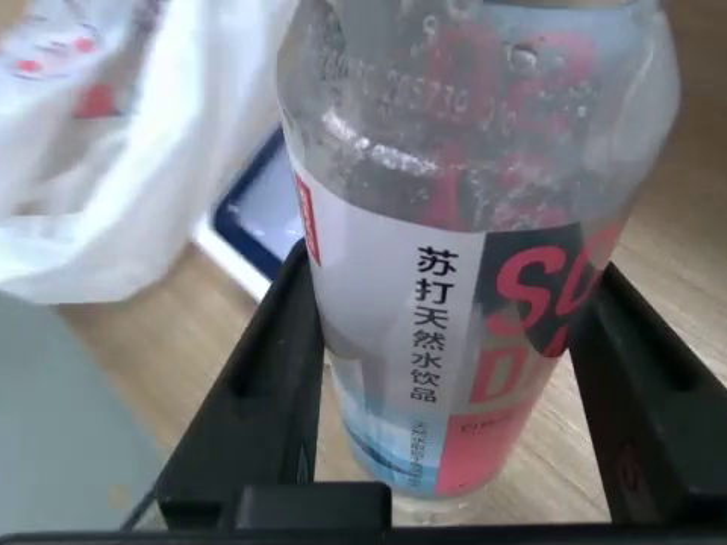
How much distance separates the camera from the surface at [427, 286] in centimetres?
Estimated at 7.3 centimeters.
Distance of the surface at [679, 501] from camera < 20 centimeters? Reply YES or NO.
YES
how far away is the surface at [617, 379] from the camera in this shot
I need it in centimetres.
It's about 8.3 centimeters away.
Camera-wise, the surface at [662, 403] or the surface at [226, 217], which is closer?
The surface at [662, 403], by the look of it.
